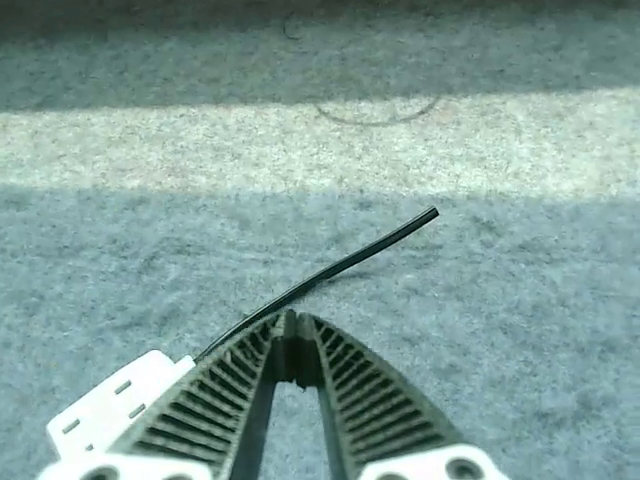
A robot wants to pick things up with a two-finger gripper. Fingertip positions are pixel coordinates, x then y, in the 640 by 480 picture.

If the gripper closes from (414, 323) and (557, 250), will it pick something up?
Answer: No

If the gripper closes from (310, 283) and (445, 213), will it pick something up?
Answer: Yes

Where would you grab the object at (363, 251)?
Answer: [[325, 274], [463, 204]]

